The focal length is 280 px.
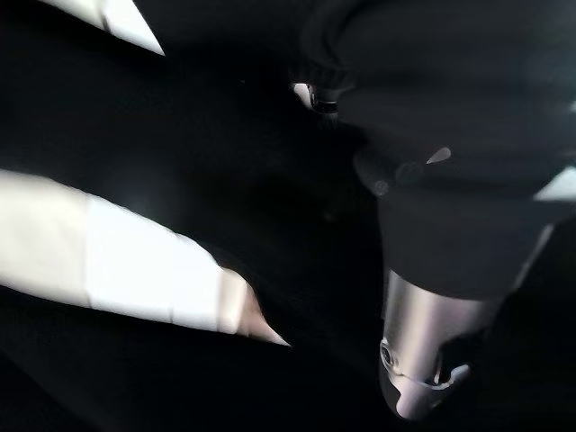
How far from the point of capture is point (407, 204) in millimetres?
75

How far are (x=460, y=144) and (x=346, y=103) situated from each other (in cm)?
7.2

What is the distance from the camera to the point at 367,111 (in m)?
0.071

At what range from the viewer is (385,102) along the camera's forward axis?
2.66 inches

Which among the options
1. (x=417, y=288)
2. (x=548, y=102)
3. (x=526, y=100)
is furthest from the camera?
(x=526, y=100)

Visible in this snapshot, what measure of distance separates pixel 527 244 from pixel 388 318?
0.152 feet

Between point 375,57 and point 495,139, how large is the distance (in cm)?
7.7

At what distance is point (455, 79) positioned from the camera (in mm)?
110

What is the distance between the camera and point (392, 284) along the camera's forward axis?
0.293ft

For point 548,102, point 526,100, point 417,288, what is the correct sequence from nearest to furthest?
point 548,102, point 417,288, point 526,100

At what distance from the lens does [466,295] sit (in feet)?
0.258

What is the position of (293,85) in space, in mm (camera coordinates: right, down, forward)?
(-1, -63, 122)

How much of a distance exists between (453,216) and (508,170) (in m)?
0.048

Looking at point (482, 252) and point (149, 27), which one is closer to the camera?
point (482, 252)

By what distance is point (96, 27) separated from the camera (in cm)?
13.0

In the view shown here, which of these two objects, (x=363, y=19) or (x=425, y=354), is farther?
(x=425, y=354)

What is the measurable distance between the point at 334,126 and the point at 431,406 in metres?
0.115

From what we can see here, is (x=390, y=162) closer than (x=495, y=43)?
Yes

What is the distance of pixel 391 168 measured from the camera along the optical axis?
0.076m

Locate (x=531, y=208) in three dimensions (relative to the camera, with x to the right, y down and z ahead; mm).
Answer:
(56, -6, 67)

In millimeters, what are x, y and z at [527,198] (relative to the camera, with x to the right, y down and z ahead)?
(56, -8, 68)

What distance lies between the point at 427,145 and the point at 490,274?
0.055 m

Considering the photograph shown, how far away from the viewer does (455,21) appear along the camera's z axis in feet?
0.328
